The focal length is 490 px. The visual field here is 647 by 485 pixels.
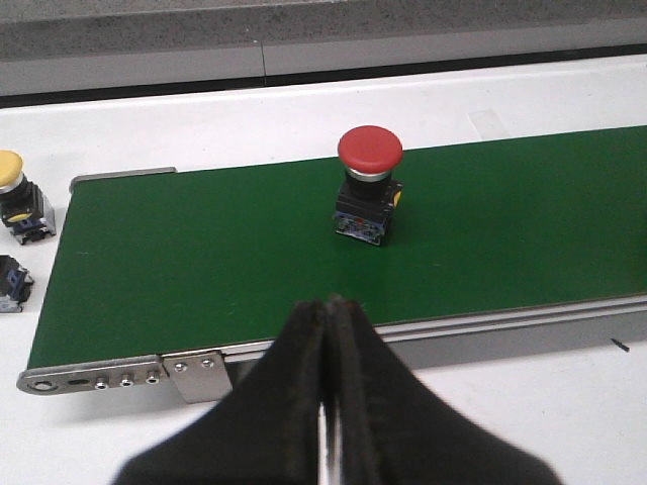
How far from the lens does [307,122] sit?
1.709 ft

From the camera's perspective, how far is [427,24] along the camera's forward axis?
0.523 meters

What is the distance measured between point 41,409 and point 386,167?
27.9cm

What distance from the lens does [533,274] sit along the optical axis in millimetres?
317

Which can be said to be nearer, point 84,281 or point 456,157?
point 84,281

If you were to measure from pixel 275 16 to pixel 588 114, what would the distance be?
342 millimetres

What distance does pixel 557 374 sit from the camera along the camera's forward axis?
13.69 inches

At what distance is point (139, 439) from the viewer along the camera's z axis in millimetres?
323

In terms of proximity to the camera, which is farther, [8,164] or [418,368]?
[8,164]

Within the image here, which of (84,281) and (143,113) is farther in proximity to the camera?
(143,113)

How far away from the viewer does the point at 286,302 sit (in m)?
0.308

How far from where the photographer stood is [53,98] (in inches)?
21.44

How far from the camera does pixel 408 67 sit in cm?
57.5

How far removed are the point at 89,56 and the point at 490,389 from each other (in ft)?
1.577

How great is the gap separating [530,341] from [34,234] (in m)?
0.402

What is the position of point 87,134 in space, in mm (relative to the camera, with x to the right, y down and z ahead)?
(-241, -86, 507)

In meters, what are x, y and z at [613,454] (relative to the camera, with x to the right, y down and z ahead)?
(0.182, 0.147, 0.314)

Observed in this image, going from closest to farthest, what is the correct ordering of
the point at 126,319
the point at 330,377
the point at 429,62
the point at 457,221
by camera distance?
the point at 330,377 < the point at 126,319 < the point at 457,221 < the point at 429,62

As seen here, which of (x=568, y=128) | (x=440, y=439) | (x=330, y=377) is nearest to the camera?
(x=440, y=439)

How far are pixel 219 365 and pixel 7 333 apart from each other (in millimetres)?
186

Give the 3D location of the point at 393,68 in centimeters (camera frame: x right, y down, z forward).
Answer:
(8.0, -17.5, 57.3)

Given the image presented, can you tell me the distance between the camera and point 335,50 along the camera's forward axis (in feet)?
1.774

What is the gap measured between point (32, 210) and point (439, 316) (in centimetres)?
32.4
